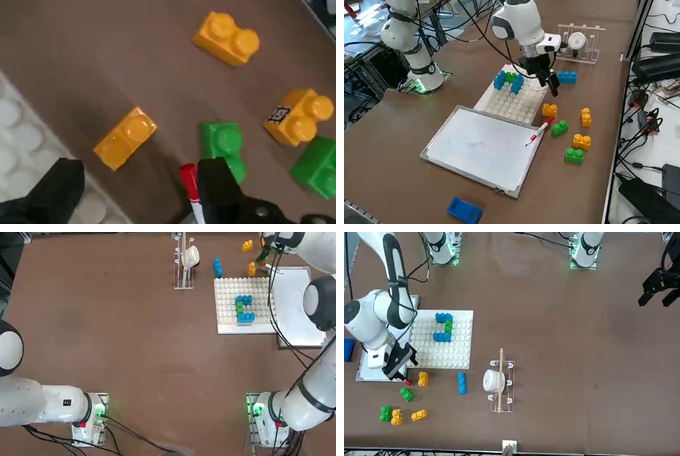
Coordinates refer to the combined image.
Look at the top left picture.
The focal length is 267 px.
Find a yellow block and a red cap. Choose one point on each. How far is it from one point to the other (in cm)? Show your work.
Yellow block: pixel (125, 137), depth ≈ 26.3 cm
Red cap: pixel (188, 178), depth ≈ 25.7 cm
Gap in the image plane ≈ 7.4 cm
Depth gap = 26.3 - 25.7 = 0.6 cm
Straight-line distance = √(gap in the image plane² + depth gap²) = √(7.4² + 0.6²) = 7.4 cm
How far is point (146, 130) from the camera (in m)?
0.26
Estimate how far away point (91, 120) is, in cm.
29.9
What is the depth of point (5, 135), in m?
0.26
